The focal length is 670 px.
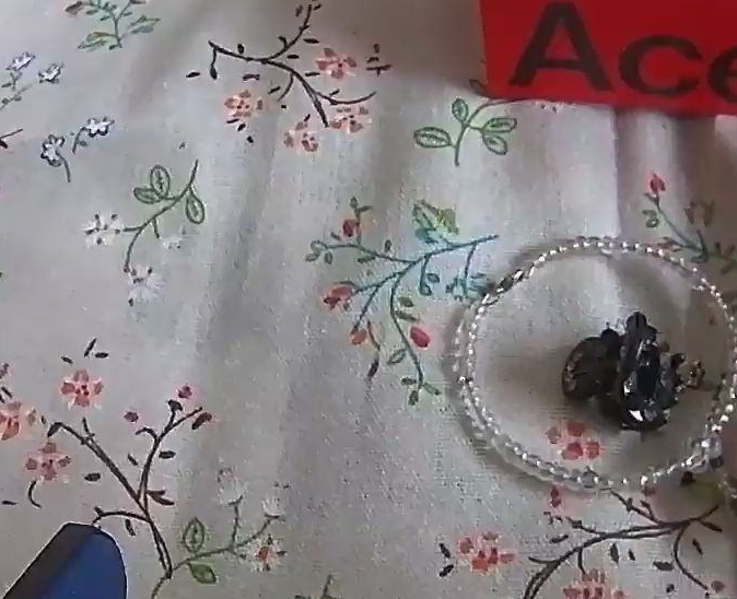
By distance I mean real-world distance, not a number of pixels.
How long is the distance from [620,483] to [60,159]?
0.580 feet

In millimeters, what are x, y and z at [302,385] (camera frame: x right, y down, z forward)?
(-15, 20, 183)

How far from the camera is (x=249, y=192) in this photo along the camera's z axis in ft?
0.687

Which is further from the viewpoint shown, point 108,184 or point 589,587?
point 108,184

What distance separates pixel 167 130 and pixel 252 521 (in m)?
0.113

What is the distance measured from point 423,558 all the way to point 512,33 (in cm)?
12.6

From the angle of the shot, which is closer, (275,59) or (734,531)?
(734,531)

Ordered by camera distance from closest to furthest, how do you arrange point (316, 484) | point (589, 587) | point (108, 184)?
point (589, 587) < point (316, 484) < point (108, 184)

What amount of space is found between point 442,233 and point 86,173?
0.344 feet

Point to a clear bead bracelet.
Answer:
[466, 364]

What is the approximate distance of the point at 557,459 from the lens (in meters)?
0.164

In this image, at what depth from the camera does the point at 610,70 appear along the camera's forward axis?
0.192m

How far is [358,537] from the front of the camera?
16.1cm

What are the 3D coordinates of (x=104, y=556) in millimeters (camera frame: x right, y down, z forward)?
(-39, 37, 107)

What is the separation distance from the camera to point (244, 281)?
0.650 ft

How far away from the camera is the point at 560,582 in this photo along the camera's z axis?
14.9cm

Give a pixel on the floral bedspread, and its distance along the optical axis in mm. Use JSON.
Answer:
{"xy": [141, 224], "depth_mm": 210}

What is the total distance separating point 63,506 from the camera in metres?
0.174

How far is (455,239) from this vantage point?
19.3 centimetres
